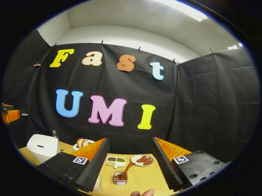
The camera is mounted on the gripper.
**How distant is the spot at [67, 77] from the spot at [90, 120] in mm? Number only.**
597

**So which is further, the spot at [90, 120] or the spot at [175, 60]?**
spot at [175, 60]

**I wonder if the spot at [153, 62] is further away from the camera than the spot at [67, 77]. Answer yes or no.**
yes

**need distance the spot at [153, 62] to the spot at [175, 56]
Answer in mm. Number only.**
788

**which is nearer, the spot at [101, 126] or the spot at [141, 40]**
spot at [101, 126]

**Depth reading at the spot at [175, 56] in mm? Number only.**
1438

